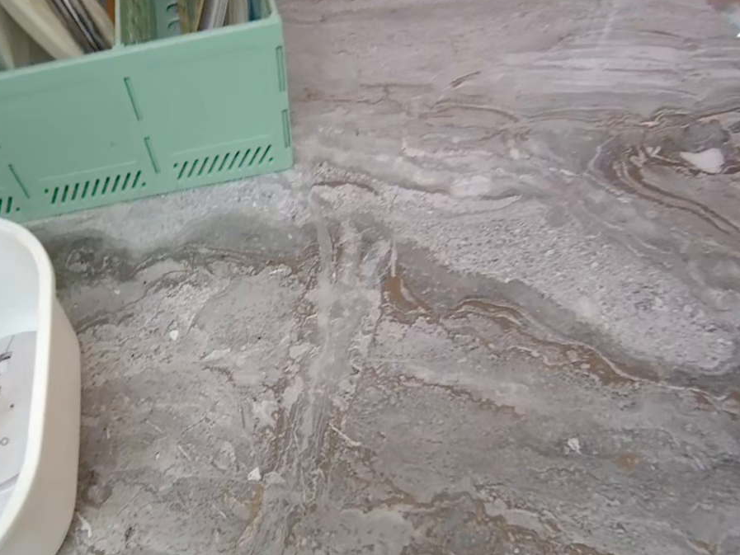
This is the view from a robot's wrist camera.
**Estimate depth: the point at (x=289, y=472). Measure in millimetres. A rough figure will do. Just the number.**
247

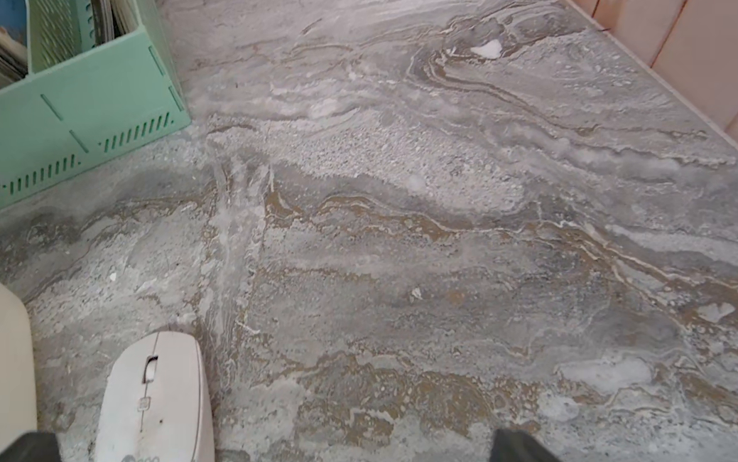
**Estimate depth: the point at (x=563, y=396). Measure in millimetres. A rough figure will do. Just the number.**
265

